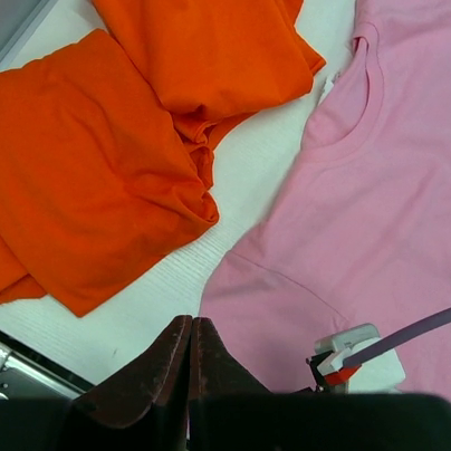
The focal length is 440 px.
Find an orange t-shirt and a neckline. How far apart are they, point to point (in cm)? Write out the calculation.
Orange t-shirt: pixel (78, 151), depth ≈ 36.9 cm
Neckline: pixel (356, 138), depth ≈ 45.9 cm
Gap in the image plane ≈ 26.9 cm
Depth gap = 45.9 - 36.9 = 9.0 cm
Distance = √(gap in the image plane² + depth gap²) = √(26.9² + 9.0²) = 28.4 cm
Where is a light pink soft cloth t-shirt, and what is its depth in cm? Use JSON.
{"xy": [423, 201], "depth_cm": 47.7}
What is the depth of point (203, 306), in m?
0.430
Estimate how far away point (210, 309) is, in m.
0.431
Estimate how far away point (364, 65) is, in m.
0.462
